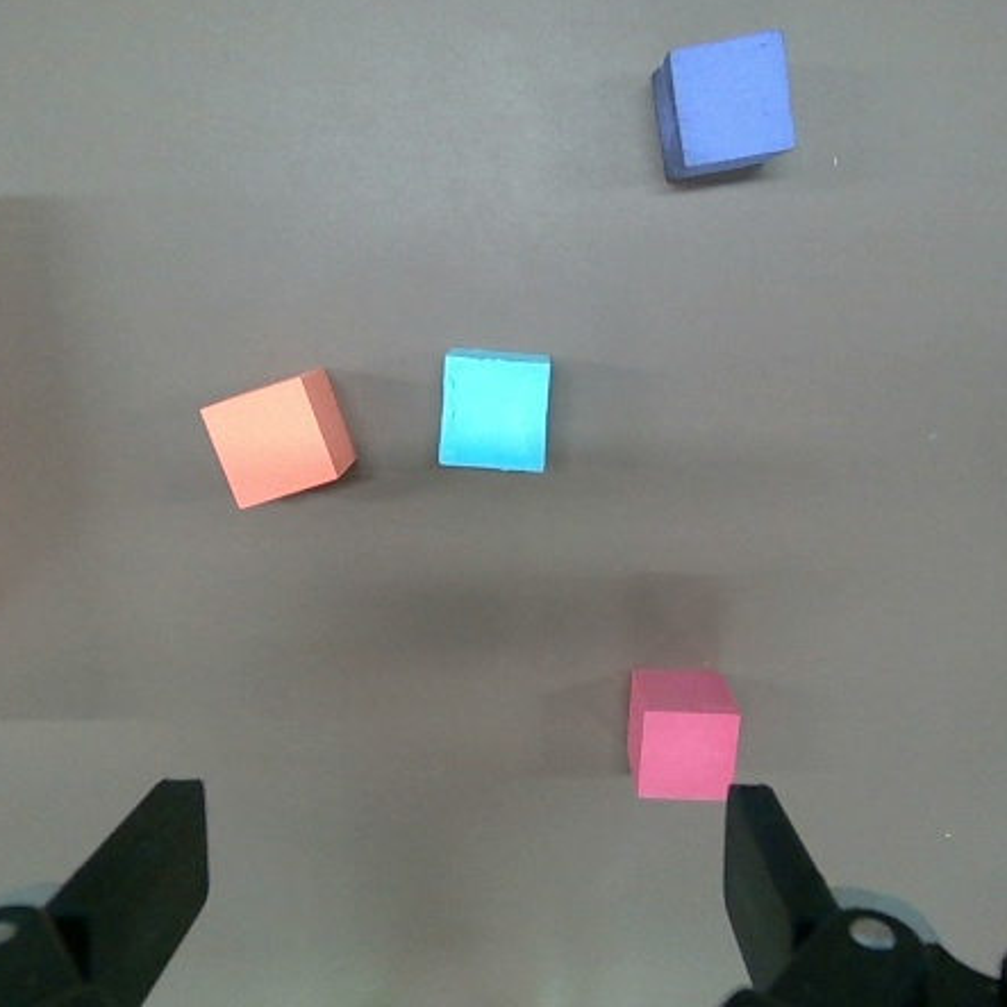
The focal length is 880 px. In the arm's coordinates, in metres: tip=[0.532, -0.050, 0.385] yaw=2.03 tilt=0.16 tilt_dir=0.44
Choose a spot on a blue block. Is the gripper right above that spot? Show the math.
Blue block: at (723, 92)
Going straight down, the gripper lands at: (507, 439)
Offset right in the image ~ 0.114 m
Offset up in the image ~ 0.178 m
Image right, in the arm's axes = (cos(yaw), sin(yaw)) = (cos(2.03), sin(2.03)) = (-0.443, 0.896)
Image up, in the arm's axes = (-sin(yaw), cos(yaw)) = (-0.896, -0.443)
Move = offset right * image right + offset up * image up = 0.114 * (-0.443, 0.896) + 0.178 * (-0.896, -0.443) = (-0.210, 0.023) m
New position = tip + move = (0.532, -0.050) + (-0.210, 0.023) = (0.322, -0.027) m
Distance to move = sqrt((-0.210)**2 + 0.023**2) = 0.211 m
Lined up (within 0.02 m)? 0.211 >= 0.02, so no
